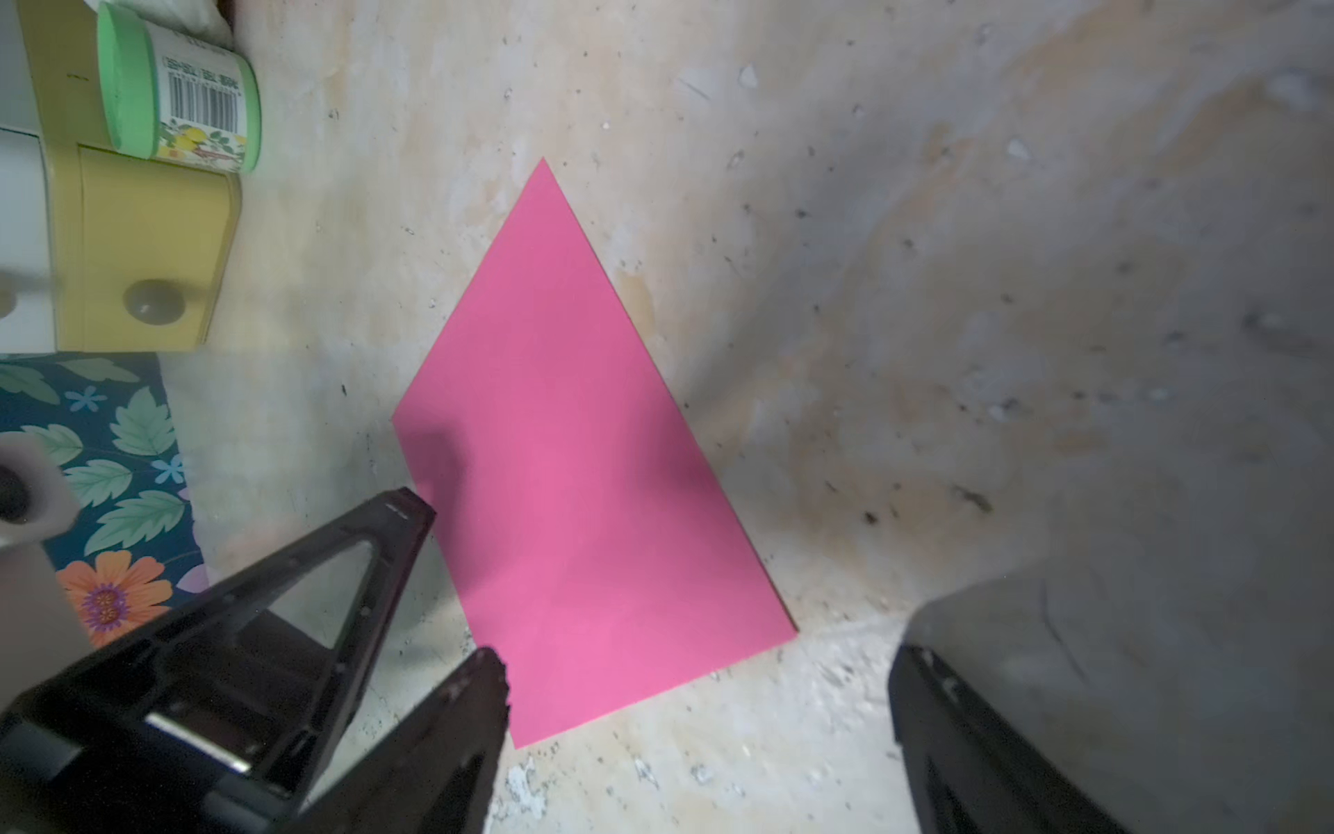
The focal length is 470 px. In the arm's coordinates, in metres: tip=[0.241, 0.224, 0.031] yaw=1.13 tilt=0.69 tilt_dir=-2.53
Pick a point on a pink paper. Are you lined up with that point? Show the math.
Pink paper: pixel (613, 586)
Going straight down, the gripper lands at: (752, 612)
Offset right in the image ≈ -0.048 m
Offset up in the image ≈ -0.008 m (as if seen from straight overhead; perspective puts the point's pixel above the landing spot)
Image right, in the arm's axes = (cos(yaw), sin(yaw)) = (cos(1.13), sin(1.13)) = (0.427, 0.904)
Image up, in the arm's axes = (-sin(yaw), cos(yaw)) = (-0.904, 0.427)
Move = offset right × image right + offset up × image up = -0.048 × (0.427, 0.904) + (-0.008) × (-0.904, 0.427) = (-0.013, -0.047) m
New position = tip + move = (0.241, 0.224) + (-0.013, -0.047) = (0.228, 0.177) m
Distance to move = √((-0.013)² + (-0.047)²) = 0.049 m
Lined up (within 0.02 m)? 0.049 ≥ 0.02, so no
